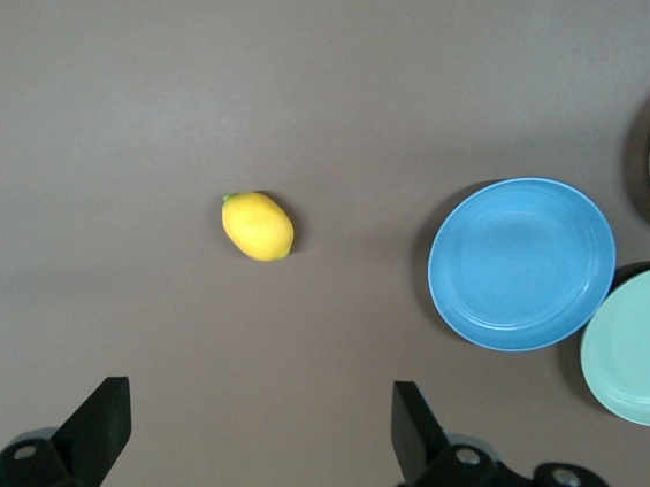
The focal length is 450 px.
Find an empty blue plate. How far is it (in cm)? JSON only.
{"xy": [521, 265], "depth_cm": 49.7}
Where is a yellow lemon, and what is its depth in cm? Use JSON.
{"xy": [259, 226], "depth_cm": 46.2}
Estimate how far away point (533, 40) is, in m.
0.455
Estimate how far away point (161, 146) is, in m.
0.509
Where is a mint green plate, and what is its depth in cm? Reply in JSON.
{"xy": [627, 350], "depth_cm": 50.3}
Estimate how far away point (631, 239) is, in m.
0.488
